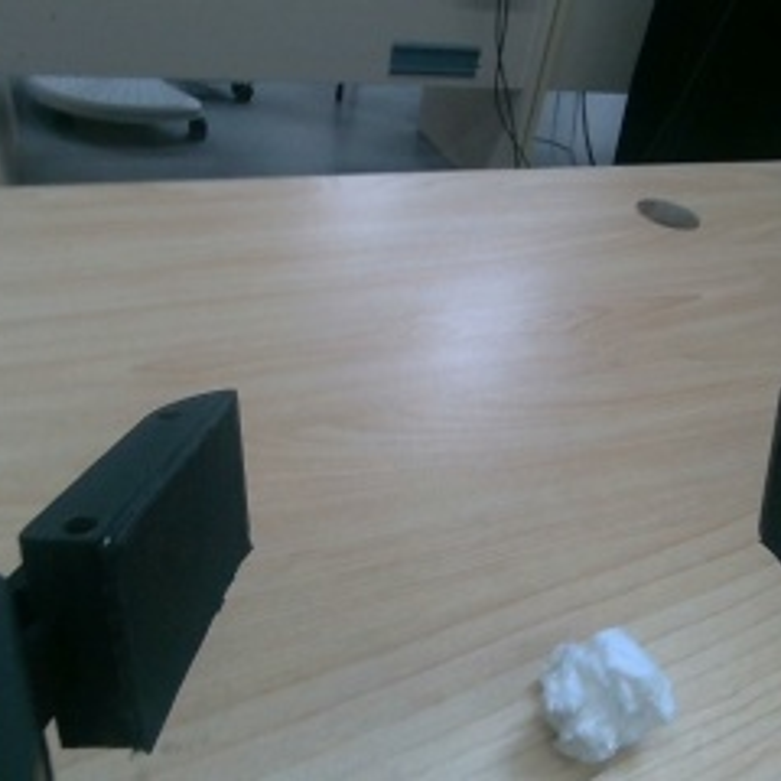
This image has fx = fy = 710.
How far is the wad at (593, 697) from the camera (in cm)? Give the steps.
Real size ~ 3.6 cm
Opposite edges: (547, 721), (658, 666)
Apparent size = sqrt((658 - 547)**2 + (721 - 666)**2) = 124 px
Depth = focal length * real size / apparent size = 710 * 3.6 / 124 = 20.6 cm
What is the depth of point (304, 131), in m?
2.106
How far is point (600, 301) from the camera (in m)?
0.415
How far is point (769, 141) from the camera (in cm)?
137.4
